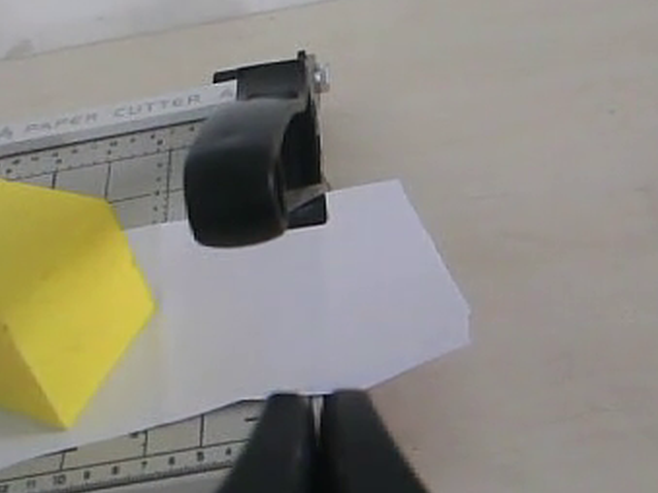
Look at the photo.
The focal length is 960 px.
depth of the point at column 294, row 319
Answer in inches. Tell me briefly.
Maybe 14.6 inches.

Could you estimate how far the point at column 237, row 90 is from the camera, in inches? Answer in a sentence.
Its depth is about 18.8 inches.

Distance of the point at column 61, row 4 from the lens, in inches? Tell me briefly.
Somewhere near 23.8 inches.

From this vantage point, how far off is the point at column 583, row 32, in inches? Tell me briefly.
Around 21.0 inches.

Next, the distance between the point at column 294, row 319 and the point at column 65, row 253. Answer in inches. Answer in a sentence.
They're about 3.6 inches apart.

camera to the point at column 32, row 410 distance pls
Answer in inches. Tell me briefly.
14.0 inches, roughly.

